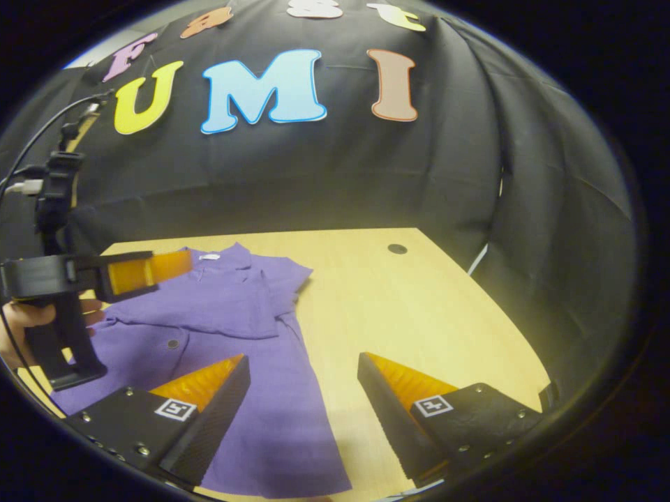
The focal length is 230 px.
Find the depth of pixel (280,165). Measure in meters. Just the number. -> 0.545
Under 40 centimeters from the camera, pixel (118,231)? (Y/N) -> N
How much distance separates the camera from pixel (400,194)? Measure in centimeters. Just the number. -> 65.0
